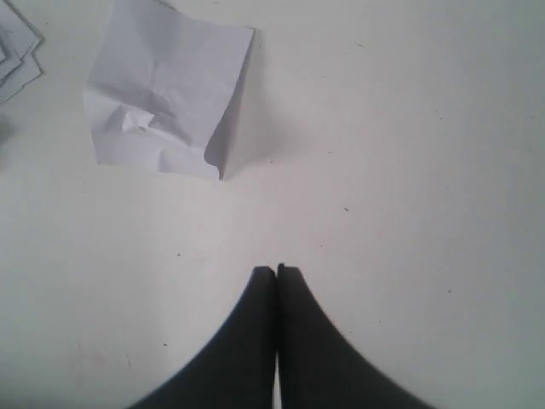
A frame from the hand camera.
Now find how far the spot at pixel column 118, row 353 is from the crumpled white paper sheet at column 166, row 89. Reply in plain English.
About 9.0 inches.

Can you tell if the spot at pixel column 404, row 323 is more than 6 inches away from the camera?
yes

What distance separates the spot at pixel column 490, row 78 from the camera? Reply in plain English.
Around 11.7 inches.

Guess how far the crumpled white paper sheet at column 166, row 89 is from the lens. Reply in plain English.
Looks like 12.5 inches.

Between the spot at pixel column 118, row 353 and the spot at pixel column 285, row 294, which is further from where the shot was taken? Reply in plain English.
The more distant is the spot at pixel column 118, row 353.

Is the spot at pixel column 328, row 188 at less than 23 inches from the camera?
yes

How far away from the viewer does the spot at pixel column 404, row 379 sit? Reply in plain English.
The spot at pixel column 404, row 379 sits about 13.1 inches away.

how far away is the spot at pixel column 205, row 29 from the camera in this shot
Reply in plain English.
12.5 inches from the camera.

